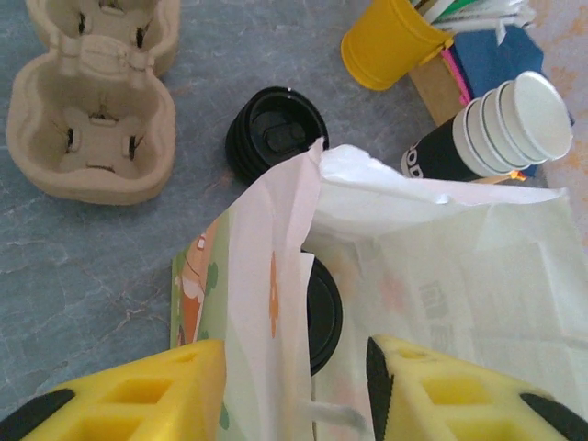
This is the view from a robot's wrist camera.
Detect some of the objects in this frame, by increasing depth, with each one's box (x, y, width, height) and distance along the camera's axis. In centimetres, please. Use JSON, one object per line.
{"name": "black plastic cup lid", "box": [307, 258, 36, 117], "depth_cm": 24.3}
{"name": "cardboard cup carrier", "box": [6, 0, 174, 205], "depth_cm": 29.1}
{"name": "cardboard cup carrier", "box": [401, 72, 171, 109], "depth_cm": 32.2}
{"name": "paper cup", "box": [499, 72, 73, 89], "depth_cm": 33.4}
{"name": "paper cup", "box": [481, 82, 64, 88], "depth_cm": 34.2}
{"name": "paper cup", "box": [467, 98, 46, 77], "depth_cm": 35.8}
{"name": "yellow bucket", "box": [341, 0, 112, 91], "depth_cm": 40.5}
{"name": "blue paper", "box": [454, 27, 90, 70], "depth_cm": 48.7}

